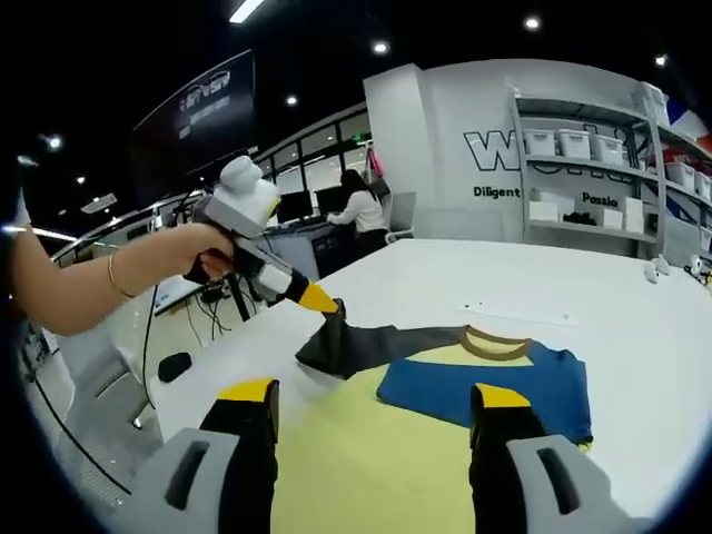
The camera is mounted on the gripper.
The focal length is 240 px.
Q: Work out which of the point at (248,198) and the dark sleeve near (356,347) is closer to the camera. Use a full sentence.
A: Comparing the point at (248,198) and the dark sleeve near (356,347), the smaller distance from the camera belongs to the point at (248,198).
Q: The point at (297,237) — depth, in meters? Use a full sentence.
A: Relative to the camera, the point at (297,237) sits at a depth of 2.194 meters.
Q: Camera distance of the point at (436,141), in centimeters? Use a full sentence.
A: Along the camera's viewing axis, the point at (436,141) is 226.2 centimeters out.
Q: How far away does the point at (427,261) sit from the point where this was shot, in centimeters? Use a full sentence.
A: The distance between the lens and the point at (427,261) is 79.0 centimeters.
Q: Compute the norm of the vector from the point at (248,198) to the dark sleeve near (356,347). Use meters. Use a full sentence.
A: As the crow flies, the point at (248,198) to the dark sleeve near (356,347) is 0.298 meters.
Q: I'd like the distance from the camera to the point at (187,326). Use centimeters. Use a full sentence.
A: The depth of the point at (187,326) is 224.2 centimeters.
